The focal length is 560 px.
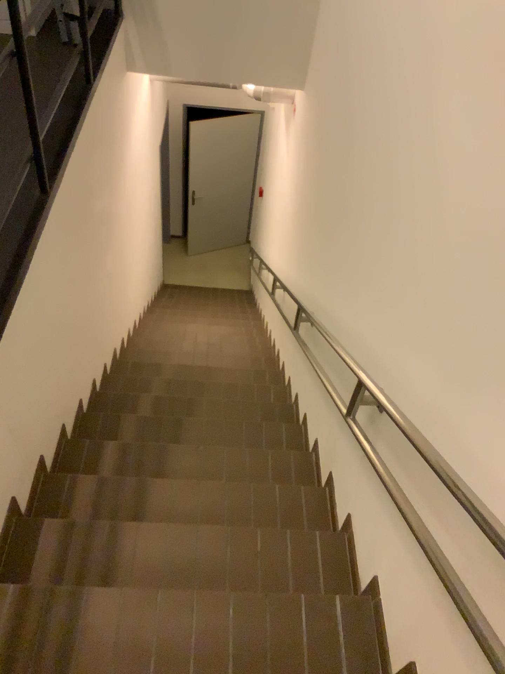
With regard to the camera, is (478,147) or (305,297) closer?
(478,147)

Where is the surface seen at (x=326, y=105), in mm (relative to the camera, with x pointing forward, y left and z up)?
(2998, -397, 1194)

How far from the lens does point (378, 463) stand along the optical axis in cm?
163

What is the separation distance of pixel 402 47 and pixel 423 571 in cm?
150

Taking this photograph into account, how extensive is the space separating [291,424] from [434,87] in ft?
6.43

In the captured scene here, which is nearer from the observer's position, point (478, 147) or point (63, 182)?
point (478, 147)

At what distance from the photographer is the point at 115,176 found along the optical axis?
346 cm

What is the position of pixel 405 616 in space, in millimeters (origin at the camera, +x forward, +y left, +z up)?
(1445, -394, -734)

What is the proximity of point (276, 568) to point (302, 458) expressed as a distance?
2.70ft

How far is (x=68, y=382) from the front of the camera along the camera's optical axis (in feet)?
8.36

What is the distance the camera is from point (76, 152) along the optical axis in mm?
2494

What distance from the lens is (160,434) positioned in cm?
278

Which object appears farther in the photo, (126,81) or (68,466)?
(126,81)

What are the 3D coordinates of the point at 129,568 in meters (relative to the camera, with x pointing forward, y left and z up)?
(1.81, 0.39, -0.77)

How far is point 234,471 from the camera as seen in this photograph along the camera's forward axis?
8.18 feet

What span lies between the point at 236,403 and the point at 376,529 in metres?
1.64

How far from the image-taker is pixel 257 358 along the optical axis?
4227mm

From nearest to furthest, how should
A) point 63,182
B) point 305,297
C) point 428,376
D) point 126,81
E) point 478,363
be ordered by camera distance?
point 478,363 < point 428,376 < point 63,182 < point 305,297 < point 126,81

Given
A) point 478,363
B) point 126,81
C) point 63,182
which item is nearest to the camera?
point 478,363

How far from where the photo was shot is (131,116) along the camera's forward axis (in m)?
4.11

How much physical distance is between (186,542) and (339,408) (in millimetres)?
757

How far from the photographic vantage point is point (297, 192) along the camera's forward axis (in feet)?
12.6

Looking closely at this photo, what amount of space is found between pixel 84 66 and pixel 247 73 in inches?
56.4
